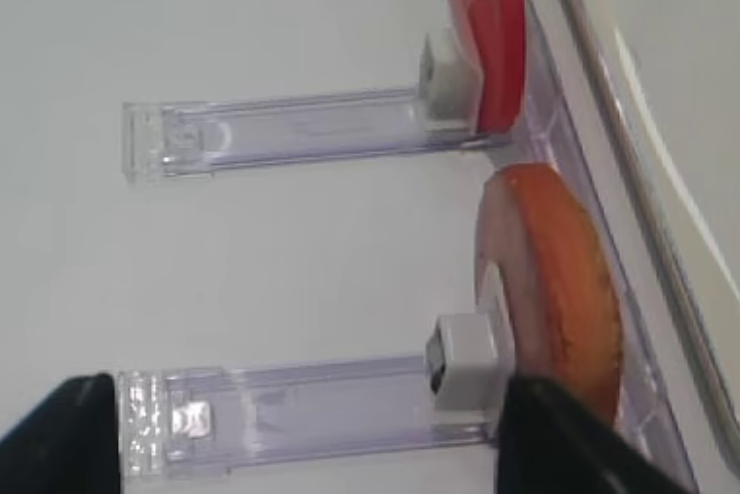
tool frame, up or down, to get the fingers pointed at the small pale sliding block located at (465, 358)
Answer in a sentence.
It's down.

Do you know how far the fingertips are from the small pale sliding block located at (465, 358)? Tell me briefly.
Estimated at 18.1 cm.

